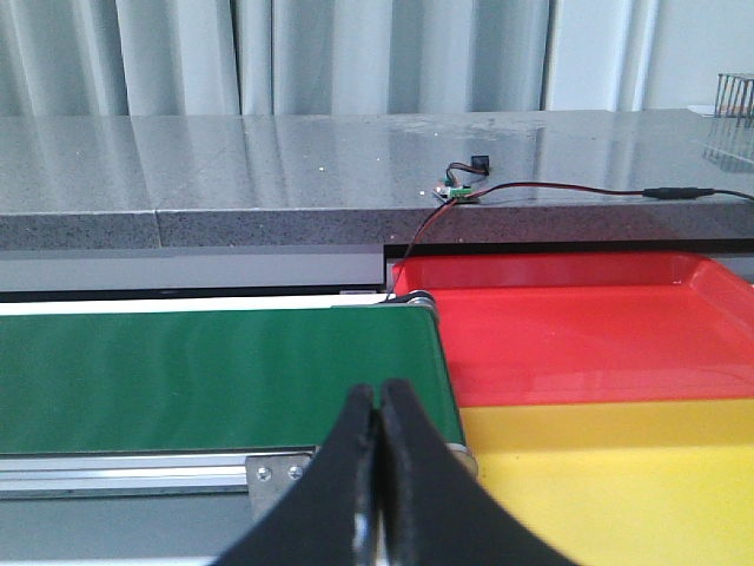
Measured from the fingertips, the green conveyor belt is 25.1cm away.
Centering the claw on the yellow tray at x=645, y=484 means moving it 16.2cm right and 17.7cm down.
The approach depth from the fingertips to the yellow tray is about 19.3cm.
